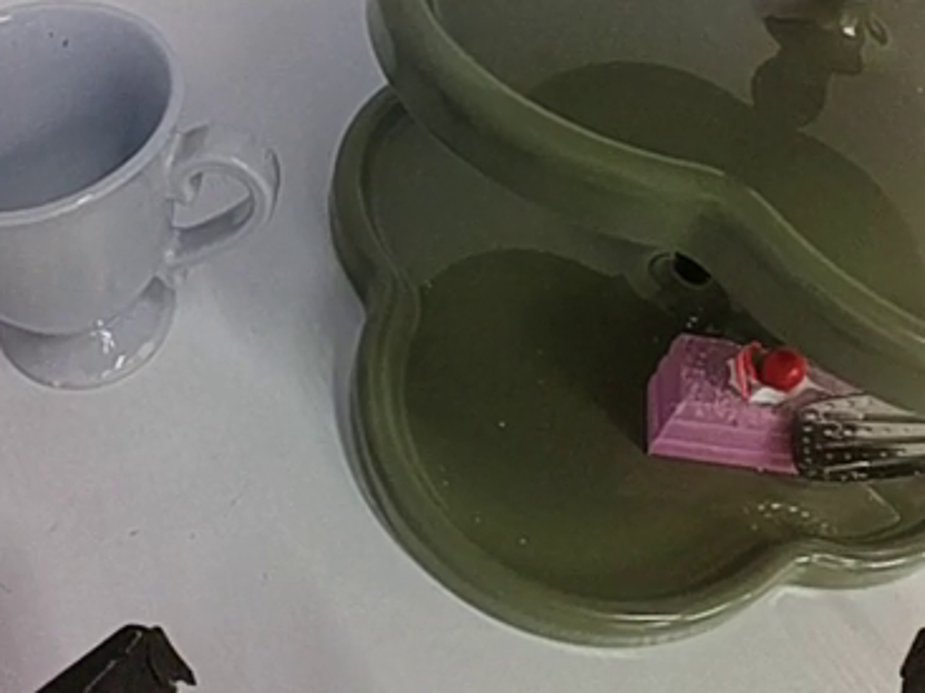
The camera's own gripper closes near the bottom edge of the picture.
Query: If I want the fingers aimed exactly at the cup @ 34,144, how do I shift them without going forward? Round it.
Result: The move is 16 cm to the left and 2 cm up.
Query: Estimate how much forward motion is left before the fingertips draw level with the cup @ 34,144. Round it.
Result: About 16 cm.
